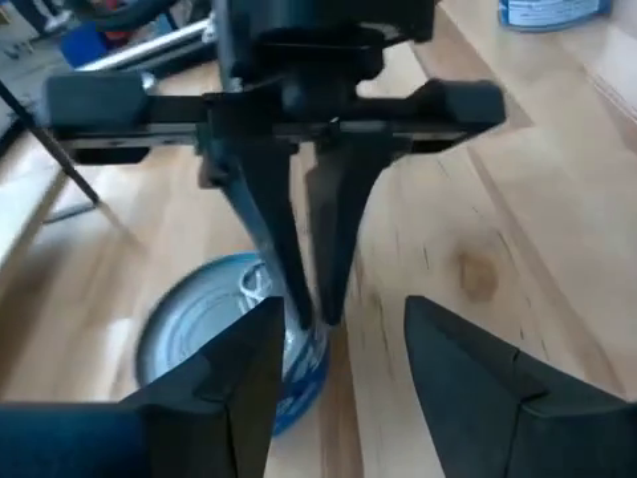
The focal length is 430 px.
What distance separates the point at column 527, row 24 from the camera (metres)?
0.341 metres

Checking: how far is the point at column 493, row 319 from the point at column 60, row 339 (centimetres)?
25.3 centimetres

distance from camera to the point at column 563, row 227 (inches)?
8.2 inches

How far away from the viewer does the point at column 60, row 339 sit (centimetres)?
26.6 centimetres

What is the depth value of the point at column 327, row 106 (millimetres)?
163 millimetres

